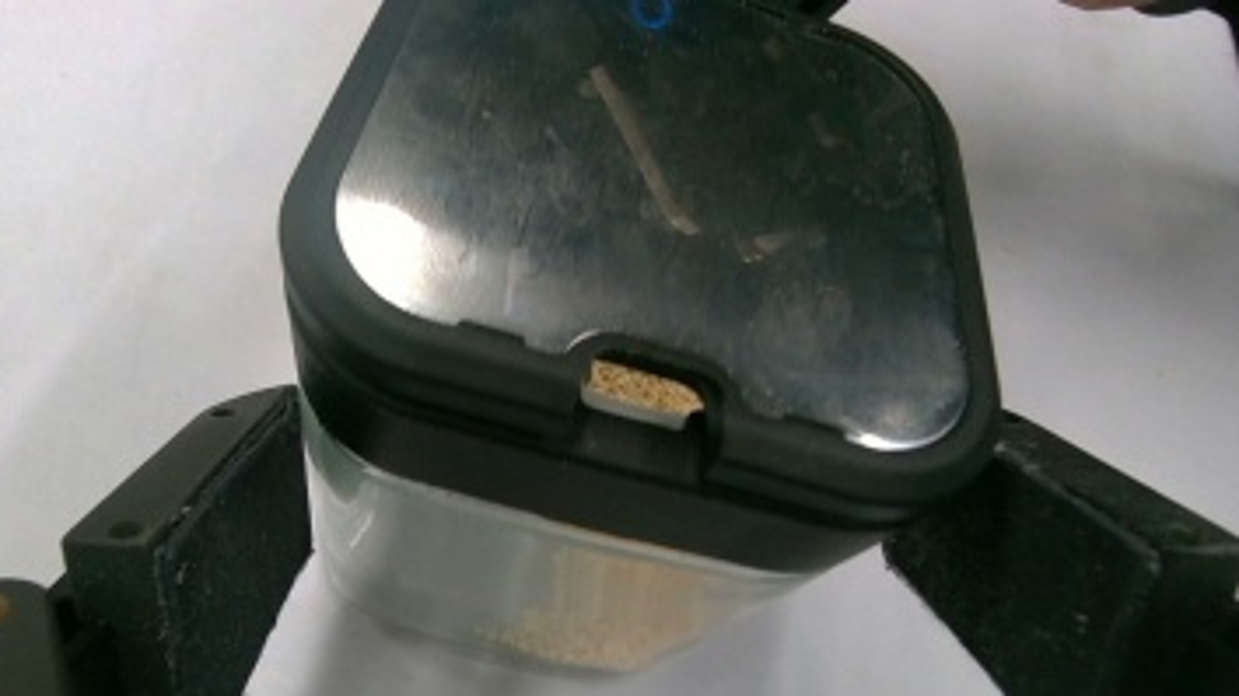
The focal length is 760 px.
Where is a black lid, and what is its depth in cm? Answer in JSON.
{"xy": [642, 183], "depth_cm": 8.9}
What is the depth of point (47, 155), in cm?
17.5
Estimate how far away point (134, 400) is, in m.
0.15
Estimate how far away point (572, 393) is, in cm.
7.4
